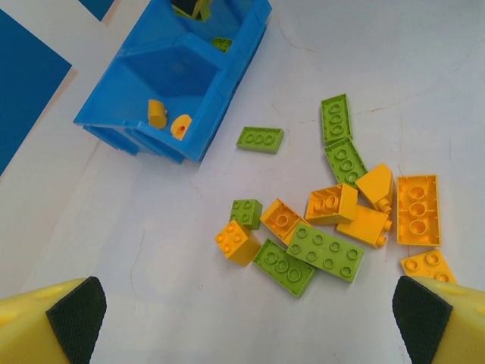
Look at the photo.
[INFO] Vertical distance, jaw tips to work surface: 209 mm
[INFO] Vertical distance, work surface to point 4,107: 177 mm
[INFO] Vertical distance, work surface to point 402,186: 20 mm
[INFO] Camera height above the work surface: 295 mm
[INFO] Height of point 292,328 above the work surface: 0 mm
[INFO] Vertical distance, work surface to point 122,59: 106 mm
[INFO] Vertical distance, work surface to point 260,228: 0 mm
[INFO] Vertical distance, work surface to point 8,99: 179 mm
